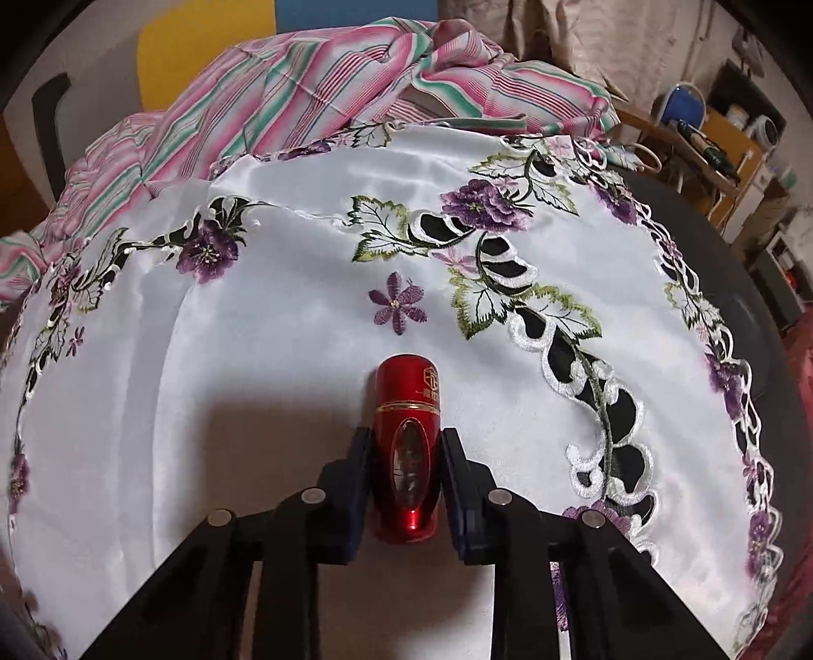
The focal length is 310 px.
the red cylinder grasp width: 2.1 centimeters
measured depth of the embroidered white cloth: 13.5 centimeters
